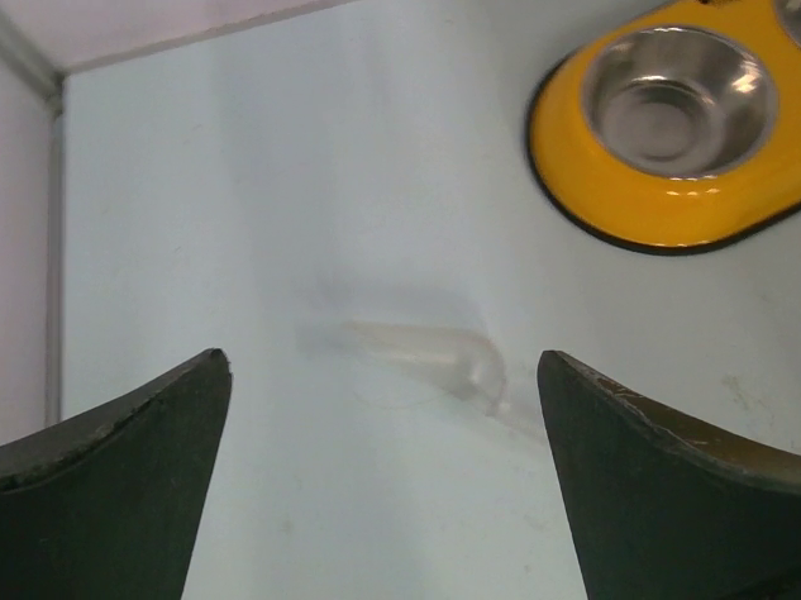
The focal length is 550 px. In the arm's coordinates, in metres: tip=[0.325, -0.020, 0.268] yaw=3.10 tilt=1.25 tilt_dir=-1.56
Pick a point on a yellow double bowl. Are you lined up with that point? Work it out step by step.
Yellow double bowl: at (739, 103)
Going straight down, the gripper lands at: (434, 450)
Error right in the picture ≈ 0.248 m
Error up in the picture ≈ 0.253 m
Picture right, in the arm's axes = (cos(yaw), sin(yaw)) = (cos(3.10), sin(3.10)) = (-0.999, 0.042)
Picture up, in the arm's axes = (-sin(yaw), cos(yaw)) = (-0.042, -0.999)
Move = error right · picture right + error up · picture up = 0.248 · (-0.999, 0.042) + 0.253 · (-0.042, -0.999) = (-0.258, -0.242) m
Target = tip + move = (0.325, -0.020) + (-0.258, -0.242) = (0.067, -0.262) m
Distance to move = √((-0.258)² + (-0.242)²) = 0.354 m
Lined up (within 0.02 m)? 0.354 ≥ 0.02, so no
